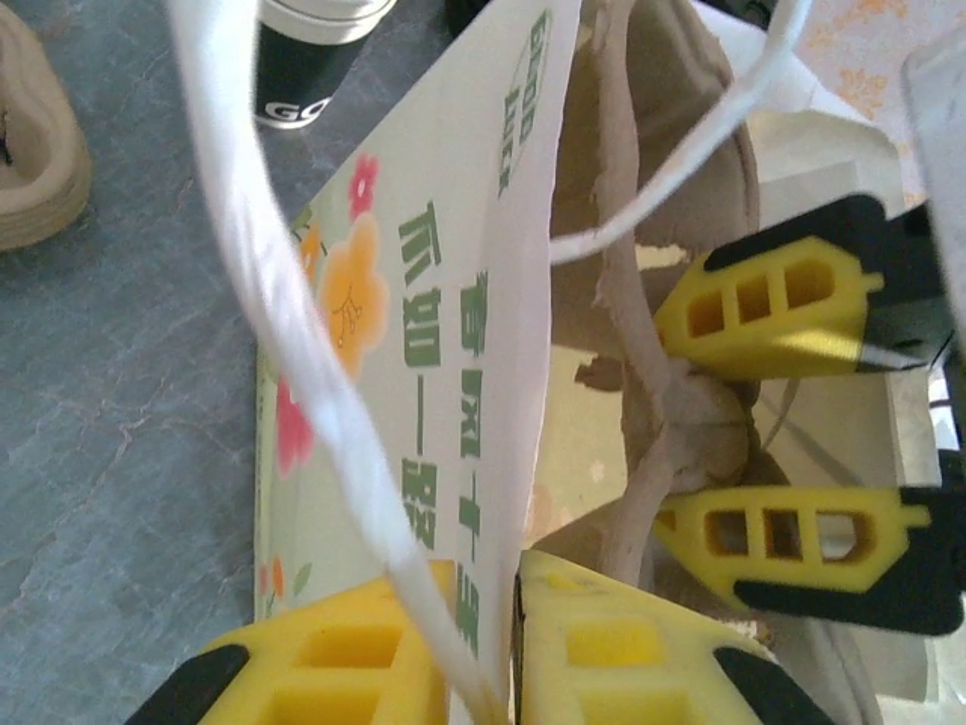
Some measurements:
which way should the gripper go, right or left, to line up with the brown pulp cup carrier @ [46, 159]?

left

to bring the paper bag @ [424, 240] to the brown pulp cup carrier @ [46, 159], closer to camera or farther from camera?

farther

Compared with the paper bag @ [424, 240], is the brown pulp cup carrier @ [46, 159] on the right or the left in the picture?

left

